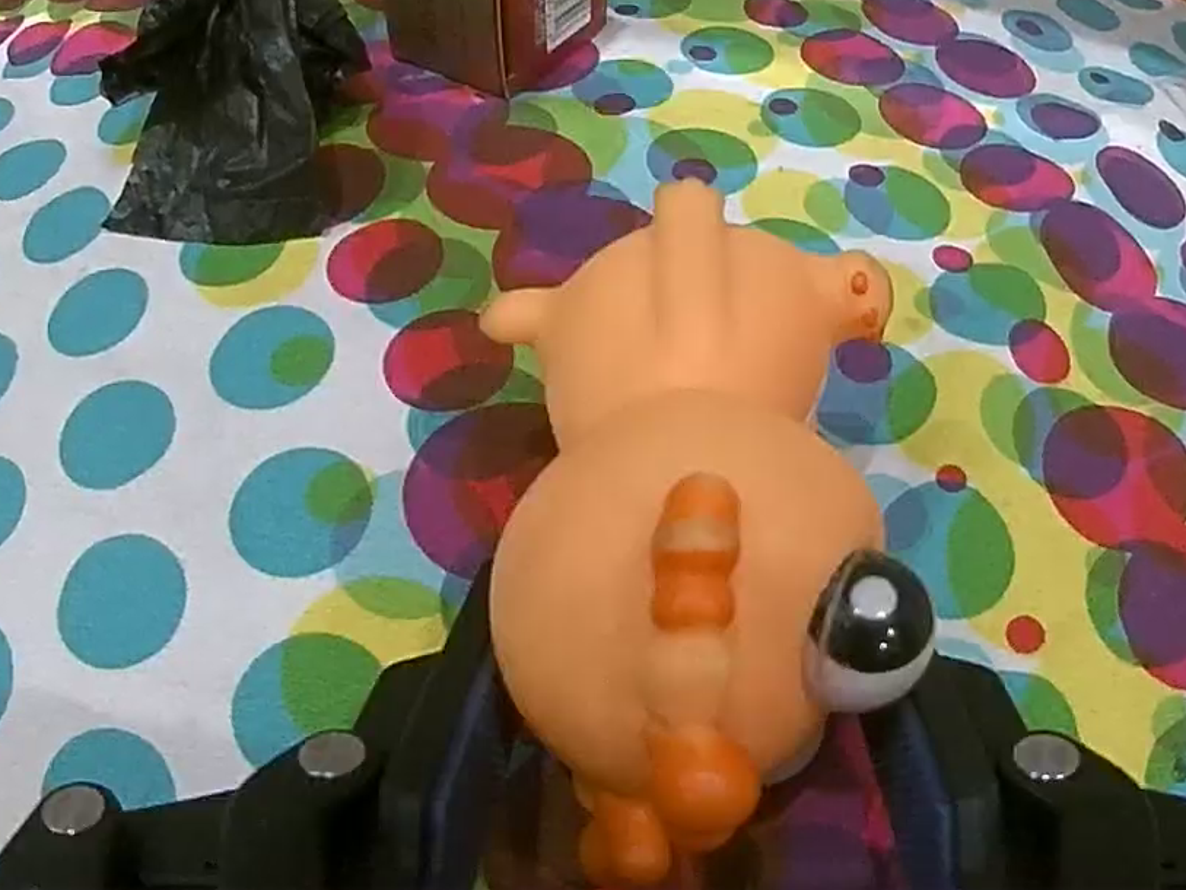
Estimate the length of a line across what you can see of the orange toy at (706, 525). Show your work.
Actual size ≈ 4.1 cm
Edge pixels: (496, 554), (875, 503)
Size in pixels = sqrt((875 - 496)^2 + (554 - 503)^2) = 382 px
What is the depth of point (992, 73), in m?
0.235
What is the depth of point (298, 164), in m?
0.170
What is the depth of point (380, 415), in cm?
14.9
